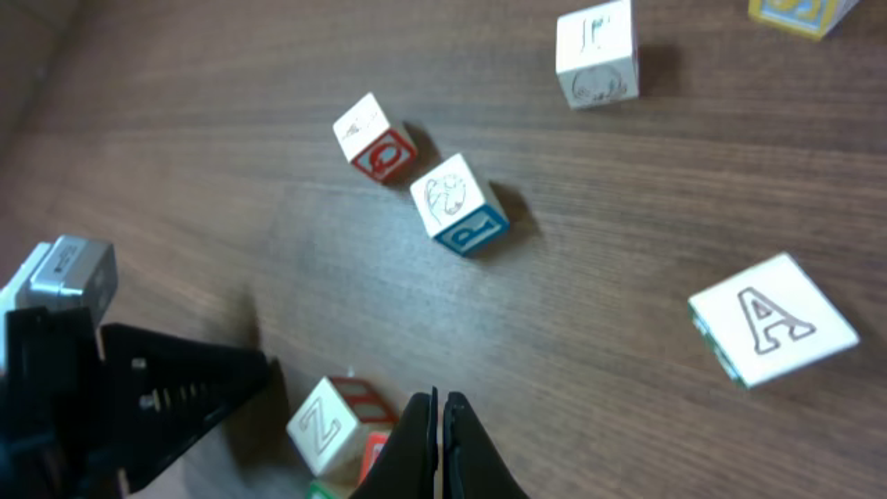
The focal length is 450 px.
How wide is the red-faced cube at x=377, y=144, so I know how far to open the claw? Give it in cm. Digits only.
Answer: 4.2
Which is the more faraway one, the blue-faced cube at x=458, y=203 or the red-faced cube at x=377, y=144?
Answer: red-faced cube
